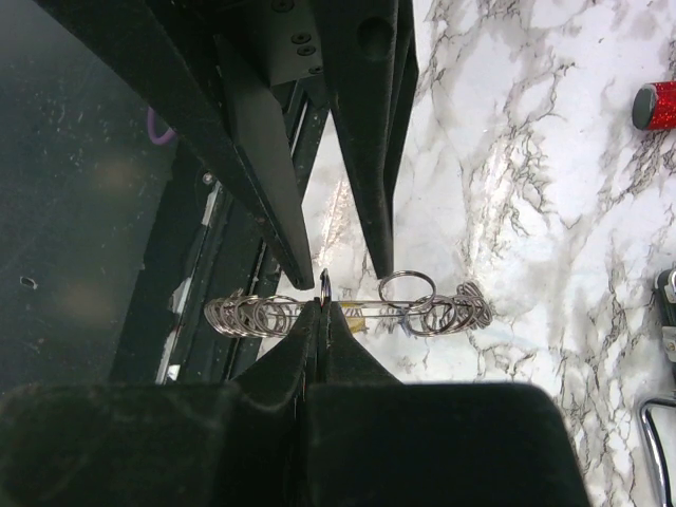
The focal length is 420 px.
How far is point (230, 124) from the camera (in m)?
0.108
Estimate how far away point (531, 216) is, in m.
0.380
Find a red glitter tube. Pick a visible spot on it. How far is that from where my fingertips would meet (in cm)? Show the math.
Where the fingertips would meet: pixel (323, 310), depth ≈ 14.9 cm
Red glitter tube: pixel (653, 111), depth ≈ 34.1 cm
Ahead = object depth − fingertip depth = 34.1 − 14.9 = 19.2 cm
Right of the fingertips ≈ 26.6 cm
Down from the fingertips ≈ -14.0 cm
Distance = √(ahead² + right² + down²) = √(19.2² + 26.6² + (-14.0)²) = 35.7 cm
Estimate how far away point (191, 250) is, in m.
0.436
